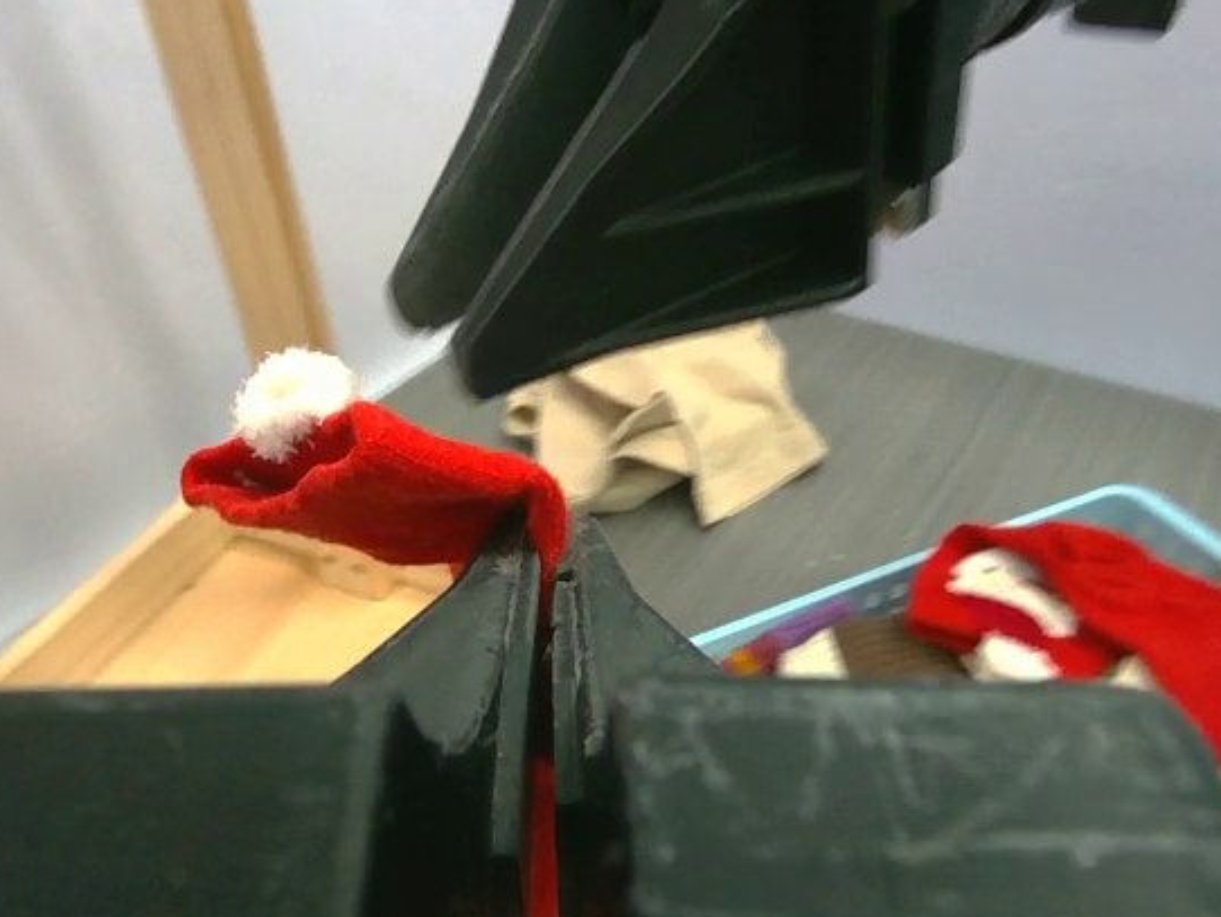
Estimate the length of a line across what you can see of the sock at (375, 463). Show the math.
Real span ≈ 4.6 cm
Edges: (237, 428), (569, 512)
Span in the image = √((569 - 237)² + (512 - 428)²) = 342 px
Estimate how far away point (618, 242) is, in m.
0.169
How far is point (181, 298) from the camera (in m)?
0.651
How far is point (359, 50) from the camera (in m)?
0.705
